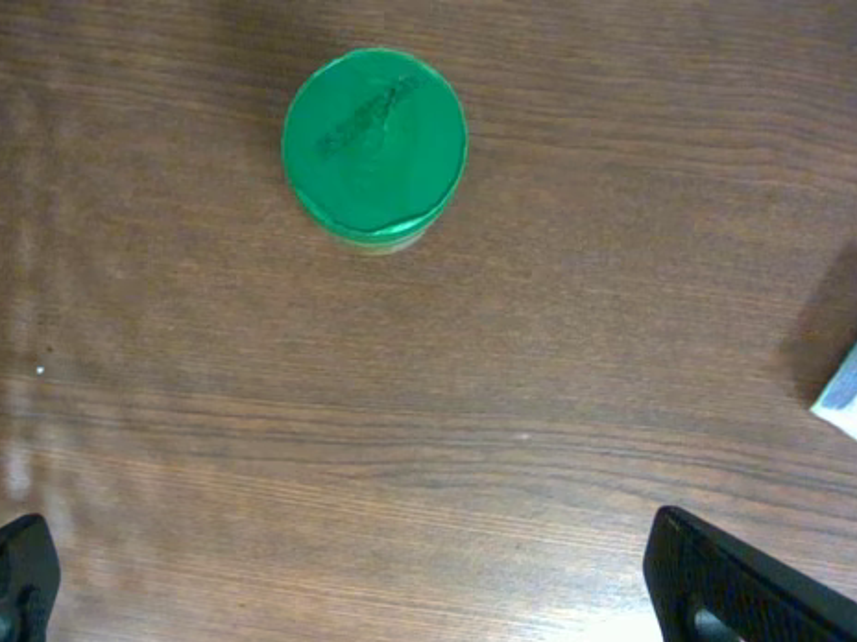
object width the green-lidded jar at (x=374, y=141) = 0.064 metres.
